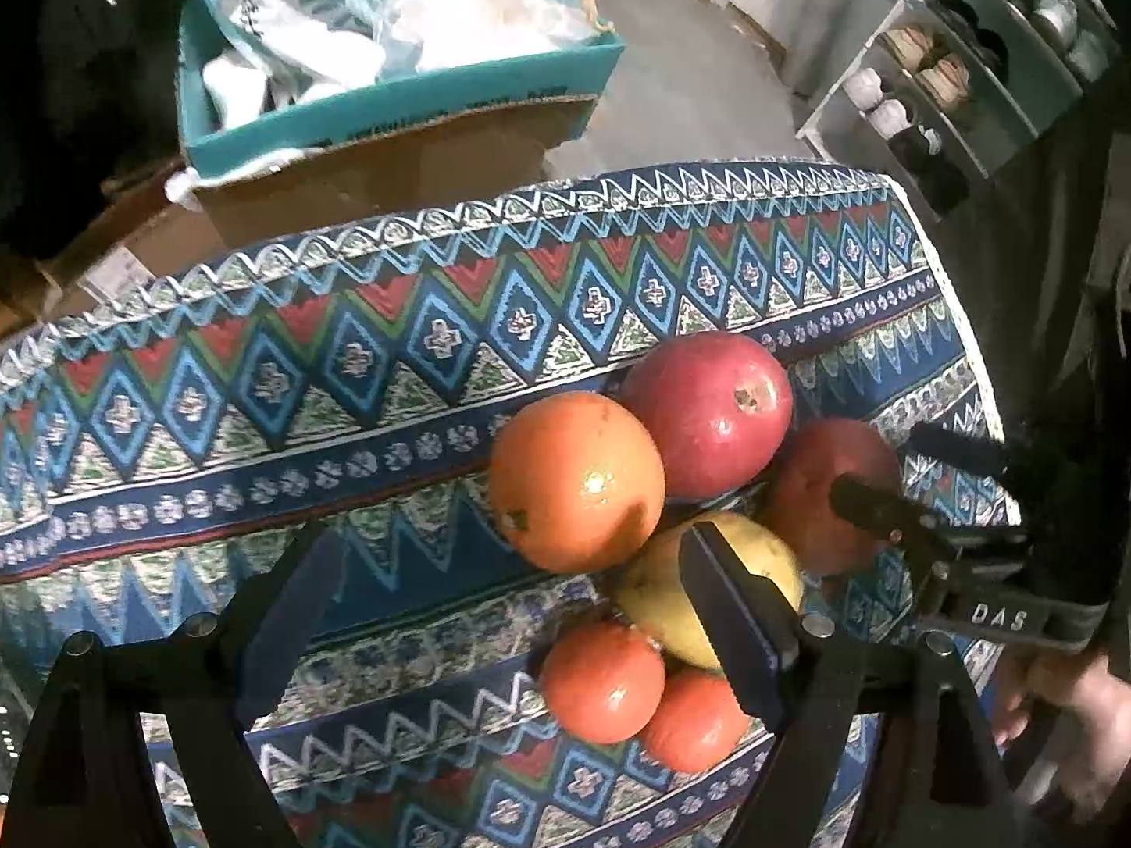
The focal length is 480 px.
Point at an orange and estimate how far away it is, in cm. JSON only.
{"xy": [573, 465], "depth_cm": 14.3}
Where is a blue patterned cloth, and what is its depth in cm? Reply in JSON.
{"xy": [140, 461], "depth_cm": 14.9}
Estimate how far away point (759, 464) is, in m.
0.169
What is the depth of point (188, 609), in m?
0.140
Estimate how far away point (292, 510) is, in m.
0.169
